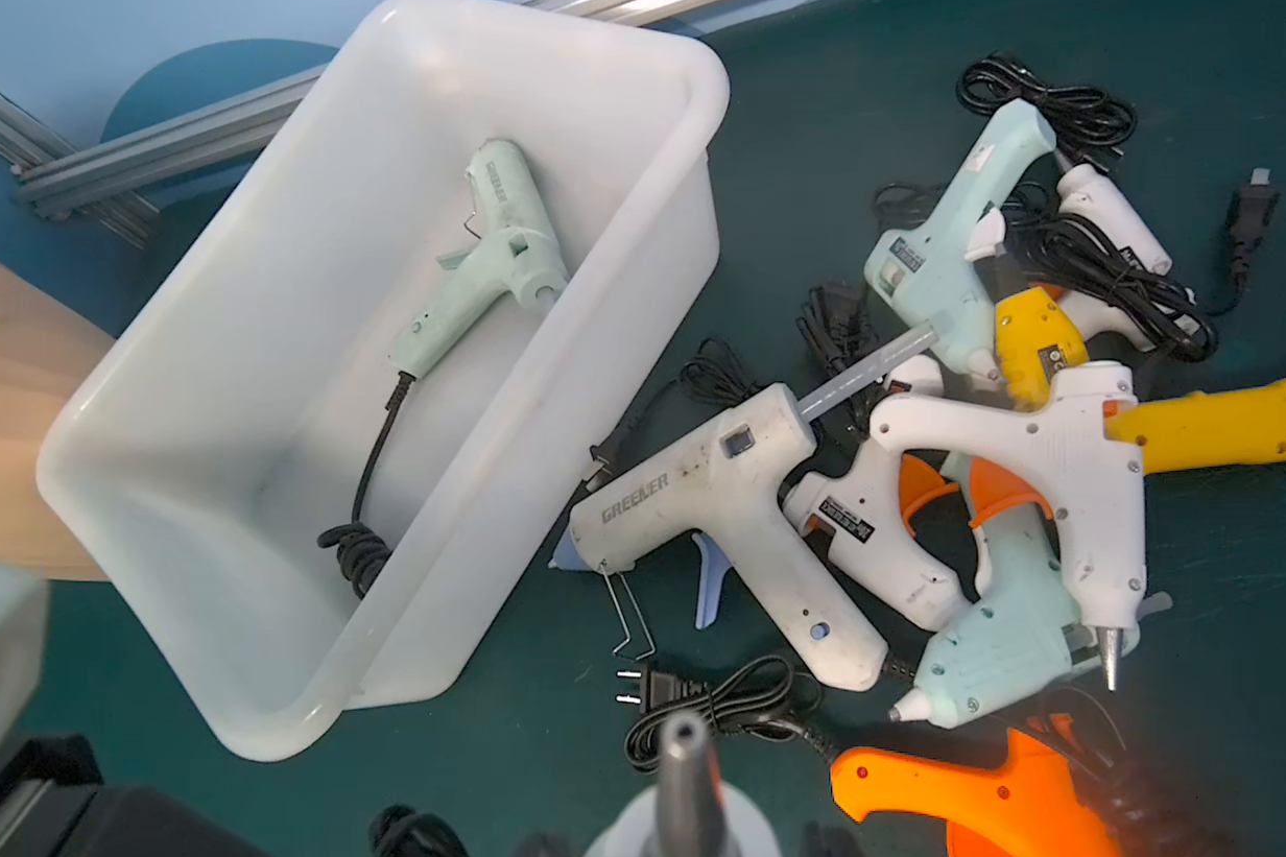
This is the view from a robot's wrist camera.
the storage box at <209, 445> width across:
395 mm
the storage box at <209, 445> distance from viewpoint:
503 mm
